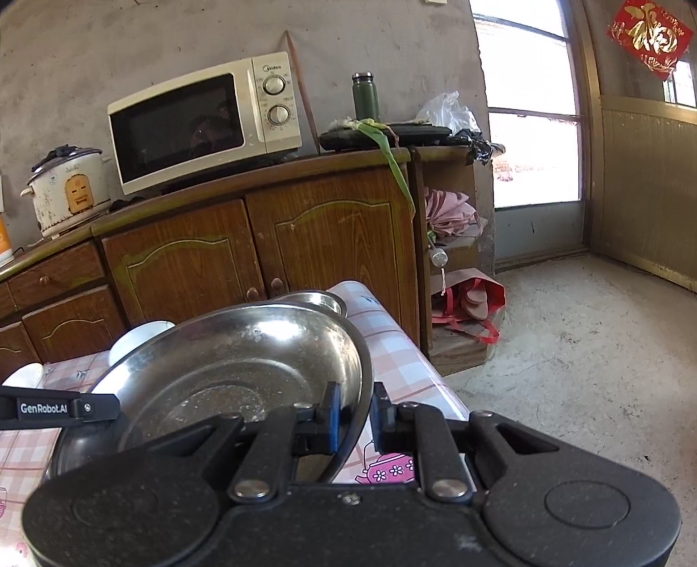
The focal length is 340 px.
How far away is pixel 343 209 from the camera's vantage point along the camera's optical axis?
2.462ft

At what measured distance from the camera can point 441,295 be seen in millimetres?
1115

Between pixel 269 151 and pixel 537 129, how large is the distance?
59.83 inches

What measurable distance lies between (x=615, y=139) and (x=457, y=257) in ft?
4.293

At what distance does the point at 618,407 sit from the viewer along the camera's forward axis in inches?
28.48

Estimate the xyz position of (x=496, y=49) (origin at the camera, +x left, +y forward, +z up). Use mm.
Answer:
(-721, 1257, 1177)

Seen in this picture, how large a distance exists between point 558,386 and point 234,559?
3.664 feet

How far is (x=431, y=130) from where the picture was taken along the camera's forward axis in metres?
0.771

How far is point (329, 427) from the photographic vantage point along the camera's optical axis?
3.71 inches

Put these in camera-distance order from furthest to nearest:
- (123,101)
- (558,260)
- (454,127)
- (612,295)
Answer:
(558,260) → (612,295) → (454,127) → (123,101)

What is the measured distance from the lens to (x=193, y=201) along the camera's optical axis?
668 mm

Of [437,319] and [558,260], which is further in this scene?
[558,260]

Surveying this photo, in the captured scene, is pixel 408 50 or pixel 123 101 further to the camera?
pixel 408 50

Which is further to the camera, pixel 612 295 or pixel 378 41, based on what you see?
pixel 612 295

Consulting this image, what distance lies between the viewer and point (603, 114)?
4.335ft

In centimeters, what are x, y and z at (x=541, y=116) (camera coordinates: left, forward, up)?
(-103.7, 145.7, 92.8)

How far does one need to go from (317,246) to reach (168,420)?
618mm

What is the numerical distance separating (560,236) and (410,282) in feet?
4.760

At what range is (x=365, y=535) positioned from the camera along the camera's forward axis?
0.042 metres

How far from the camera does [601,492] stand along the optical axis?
0.041 metres

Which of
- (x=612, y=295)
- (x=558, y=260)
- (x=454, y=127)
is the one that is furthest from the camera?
(x=558, y=260)

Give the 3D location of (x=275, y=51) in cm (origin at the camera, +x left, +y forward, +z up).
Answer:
(25.9, 98.5, 83.5)

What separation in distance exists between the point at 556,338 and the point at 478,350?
36.6 centimetres
